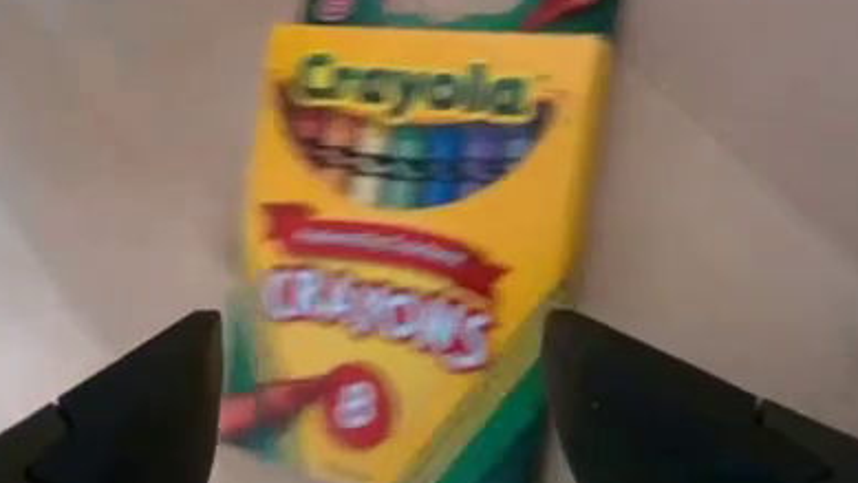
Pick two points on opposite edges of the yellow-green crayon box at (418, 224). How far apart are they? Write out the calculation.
True span ≈ 7.3 cm
Edge pixels: (245, 198), (581, 250)
Span in pixels = sqrt((581 - 245)^2 + (250 - 198)^2) = 340 px
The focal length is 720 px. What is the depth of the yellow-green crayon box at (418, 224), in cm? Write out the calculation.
Distance from the camera = focal length * true span / span in pixels = 720 * 7.3 / 340 = 15.5 cm
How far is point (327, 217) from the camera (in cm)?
15.4
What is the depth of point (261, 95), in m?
0.176
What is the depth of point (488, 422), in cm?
13.8
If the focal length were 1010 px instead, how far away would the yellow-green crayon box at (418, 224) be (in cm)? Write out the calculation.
Distance from the camera = focal length * true span / span in pixels = 1010 * 7.3 / 340 = 21.7 cm
